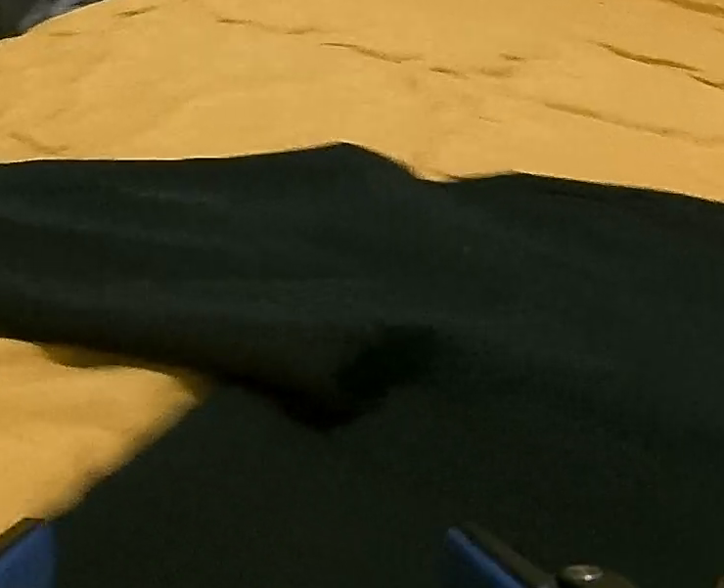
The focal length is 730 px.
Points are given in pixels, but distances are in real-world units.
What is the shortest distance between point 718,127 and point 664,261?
0.356 m

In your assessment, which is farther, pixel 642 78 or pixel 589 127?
pixel 642 78

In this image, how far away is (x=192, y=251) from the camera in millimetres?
304

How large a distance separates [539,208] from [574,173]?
0.326 ft

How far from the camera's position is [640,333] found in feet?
1.000

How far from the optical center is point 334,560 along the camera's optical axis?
0.613 feet

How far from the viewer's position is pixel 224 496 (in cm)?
20.0

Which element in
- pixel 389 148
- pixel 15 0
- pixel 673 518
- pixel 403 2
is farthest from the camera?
pixel 15 0

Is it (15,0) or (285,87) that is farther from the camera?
(15,0)

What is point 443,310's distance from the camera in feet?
0.976

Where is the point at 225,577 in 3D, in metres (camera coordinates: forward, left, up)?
(0.176, 0.034, -0.073)

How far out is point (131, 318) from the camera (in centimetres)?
25.6

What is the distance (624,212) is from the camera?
40.8 centimetres

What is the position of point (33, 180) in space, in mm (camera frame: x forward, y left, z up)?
(347, 167, 61)

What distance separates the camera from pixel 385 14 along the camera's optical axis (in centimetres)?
78.5

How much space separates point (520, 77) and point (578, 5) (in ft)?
1.550

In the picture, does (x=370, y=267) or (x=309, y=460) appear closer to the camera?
(x=309, y=460)

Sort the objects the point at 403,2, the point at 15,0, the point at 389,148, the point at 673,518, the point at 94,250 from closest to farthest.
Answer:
the point at 673,518, the point at 94,250, the point at 389,148, the point at 403,2, the point at 15,0

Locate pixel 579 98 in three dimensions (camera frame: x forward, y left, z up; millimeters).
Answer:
(634, -202, 180)

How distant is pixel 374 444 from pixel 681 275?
0.212 m

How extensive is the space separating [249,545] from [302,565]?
0.051ft

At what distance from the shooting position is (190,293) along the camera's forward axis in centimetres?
27.7

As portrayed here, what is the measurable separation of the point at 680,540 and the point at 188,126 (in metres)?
0.380
